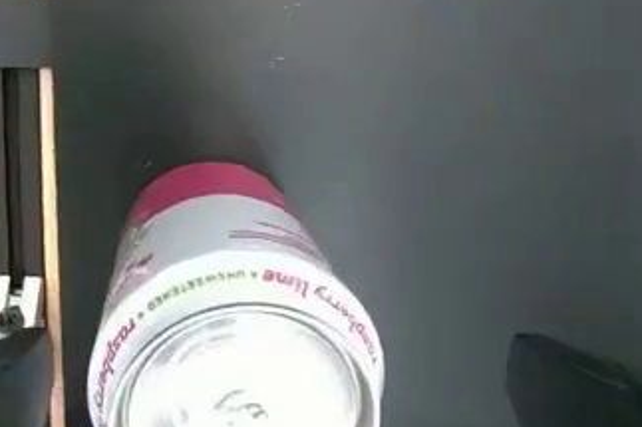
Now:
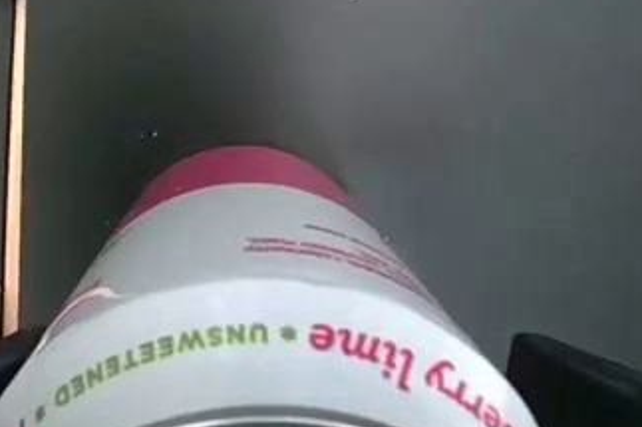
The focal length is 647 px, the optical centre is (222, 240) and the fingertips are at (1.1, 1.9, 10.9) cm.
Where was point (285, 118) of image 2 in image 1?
[238, 138]
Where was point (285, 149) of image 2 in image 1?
[239, 160]
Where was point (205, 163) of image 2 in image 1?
[185, 177]
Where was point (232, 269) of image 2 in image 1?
[223, 246]
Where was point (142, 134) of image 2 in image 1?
[140, 163]
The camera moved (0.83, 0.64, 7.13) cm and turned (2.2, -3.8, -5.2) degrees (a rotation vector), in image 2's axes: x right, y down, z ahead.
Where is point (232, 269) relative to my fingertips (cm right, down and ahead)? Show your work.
In image 1: (223, 246)
Lens distortion: small
Without the rotation = (223, 246) rotated by (-2.2, 3.8, 5.2) degrees = (264, 273)
Shift in x = 264 - 232 = 32 px
Pixels from centre = 264 - 222 = 42 px
Depth = (focal length × move right - pixels from centre × move ahead) / shift = (647 × 0.83 - 42 × 7.13) / 32 = (537.01 - 299.46) / 32 = 237.55 / 32 = 7.4 cm
Right of the camera = (x - centre x) × depth / focal length = (232 - 222) × 7.4 / 647 = 0.1 cm
Down from the camera = (y - centre y) × depth / focal length = (269 - 240) × 7.4 / 647 = 0.3 cm
Offset = (right, down, depth) - fingertips = (0.1, 0.3, 7.4) - (1.1, 1.9, 10.9) = (-1.0, -1.6, -3.5) cm
Is that point where the fingertips would close? no
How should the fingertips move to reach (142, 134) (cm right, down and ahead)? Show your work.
In image 1: (140, 163)
Lens distortion: small
Without the rotation = (140, 163) rotated by (-2.2, 3.8, 5.2) degrees = (190, 183)
Shift in y = 183 - 134 = 49 px
Pixels from centre = 183 - 240 = -57 px
Depth = (focal length × move down - pixels from centre × move ahead) / shift = (647 × 0.64 - (-57) × 7.13) / 49 = (414.08 - (-406.41)) / 49 = 820.49 / 49 = 16.7 cm
Right of the camera = (x - centre x) × depth / focal length = (142 - 222) × 16.7 / 647 = -2.1 cm
Down from the camera = (y - centre y) × depth / focal length = (134 - 240) × 16.7 / 647 = -2.7 cm
Offset = (right, down, depth) - fingertips = (-2.1, -2.7, 16.7) - (1.1, 1.9, 10.9) = (-3.2, -4.6, 5.8) cm
Is that point where the fingertips would close? no
